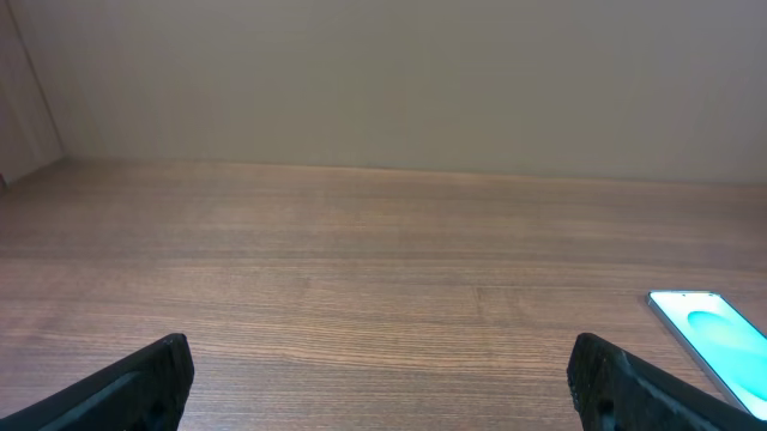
I need the distance between the fingertips and the phone at column 725, row 345. No need to be exact.
Answer:
0.37 m.
